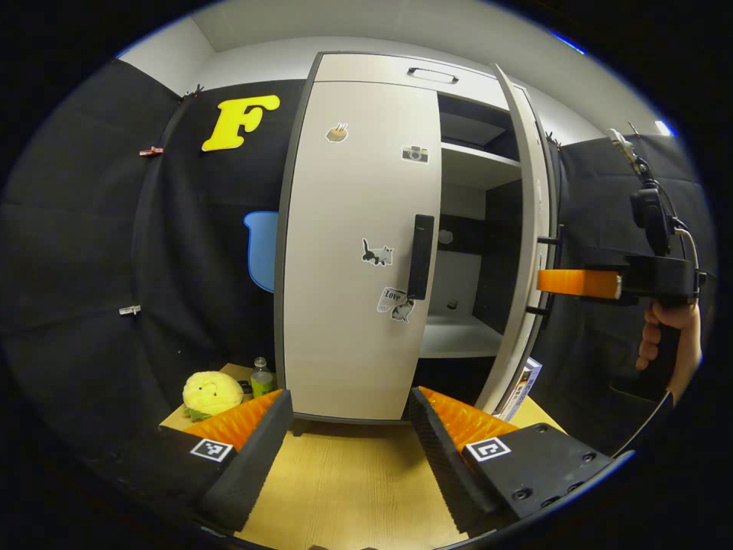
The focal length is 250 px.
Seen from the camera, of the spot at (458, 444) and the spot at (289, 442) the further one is the spot at (289, 442).
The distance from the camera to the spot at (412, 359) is 16.6 in.
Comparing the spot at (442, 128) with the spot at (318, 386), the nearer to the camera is the spot at (318, 386).
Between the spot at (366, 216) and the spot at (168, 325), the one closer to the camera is the spot at (366, 216).
